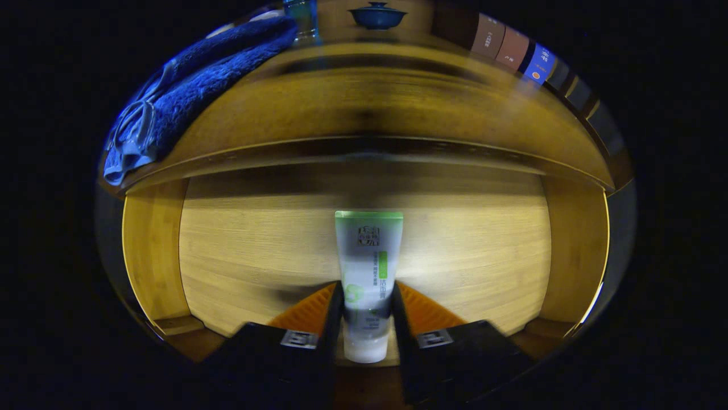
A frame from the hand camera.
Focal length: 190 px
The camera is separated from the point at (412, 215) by 16.4 cm.
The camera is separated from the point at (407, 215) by 16.4 cm.
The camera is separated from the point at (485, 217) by 16.4 cm.
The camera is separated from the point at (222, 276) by 14.1 cm.
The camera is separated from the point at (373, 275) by 11.5 cm.
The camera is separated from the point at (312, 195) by 16.8 cm.
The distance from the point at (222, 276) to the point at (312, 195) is 14.4 cm.
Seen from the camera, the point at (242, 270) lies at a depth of 14.5 cm.
